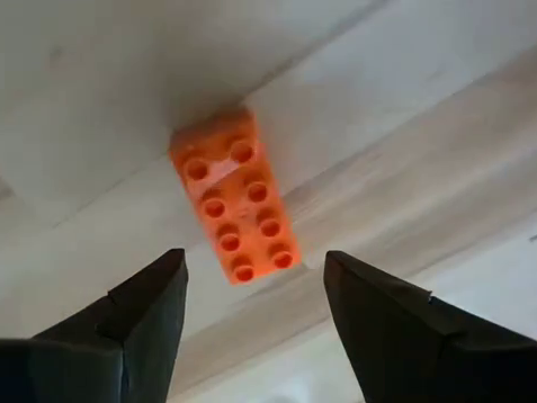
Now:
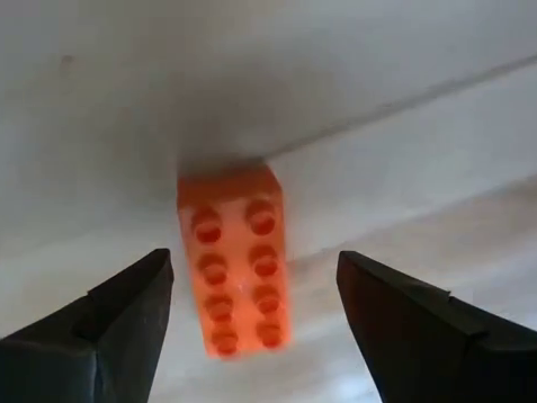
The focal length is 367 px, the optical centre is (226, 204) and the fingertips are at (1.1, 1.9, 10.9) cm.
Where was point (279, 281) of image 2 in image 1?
[274, 204]
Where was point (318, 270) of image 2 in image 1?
[317, 195]
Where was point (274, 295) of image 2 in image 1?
[272, 217]
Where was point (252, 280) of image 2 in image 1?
[250, 208]
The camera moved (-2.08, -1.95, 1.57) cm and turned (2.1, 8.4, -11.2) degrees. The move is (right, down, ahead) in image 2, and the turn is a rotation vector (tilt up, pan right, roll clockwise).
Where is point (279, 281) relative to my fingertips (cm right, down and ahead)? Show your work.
Same point in image 1: (274, 204)
Lens distortion: small
With the camera's turn undone = (274, 204) rotated by (-2.1, -8.4, 11.2) degrees = (218, 221)
Shift in x = 218 - 279 = -61 px
Pixels from centre = 218 - 226 = -8 px
Depth = (focal length · move right - pixels from centre · move ahead) / shift = (367 · (-2.08) - (-8) · 1.57) / (-61) = (-763.36 - (-12.56)) / (-61) = -750.8 / (-61) = 12.3 cm
Right of the camera = (x - centre x) · depth / focal length = (279 - 226) · 12.3 / 367 = 1.8 cm
Down from the camera = (y - centre y) · depth / focal length = (281 - 204) · 12.3 / 367 = 2.6 cm
From the fingertips = (right, down, depth) - fingertips = (1.8, 2.6, 12.3) - (1.1, 1.9, 10.9) = (0.7, 0.7, 1.4) cm
Between the fingers? maybe
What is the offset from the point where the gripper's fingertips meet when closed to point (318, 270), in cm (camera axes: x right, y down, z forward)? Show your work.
Same point in image 1: (317, 195)
Lens distortion: small
With the camera's turn undone = (317, 195) rotated by (-2.1, -8.4, 11.2) degrees = (261, 221)
Shift in x = 261 - 318 = -57 px
Pixels from centre = 261 - 226 = 35 px
Depth = (focal length · move right - pixels from centre · move ahead) / shift = (367 · (-2.08) - 35 · 1.57) / (-57) = (-763.36 - 54.95) / (-57) = -818.31 / (-57) = 14.4 cm
Right of the camera = (x - centre x) · depth / focal length = (318 - 226) · 14.4 / 367 = 3.6 cm
Down from the camera = (y - centre y) · depth / focal length = (270 - 204) · 14.4 / 367 = 2.6 cm
From the fingertips = (right, down, depth) - fingertips = (3.6, 2.6, 14.4) - (1.1, 1.9, 10.9) = (2.5, 0.7, 3.5) cm
Between the fingers? no
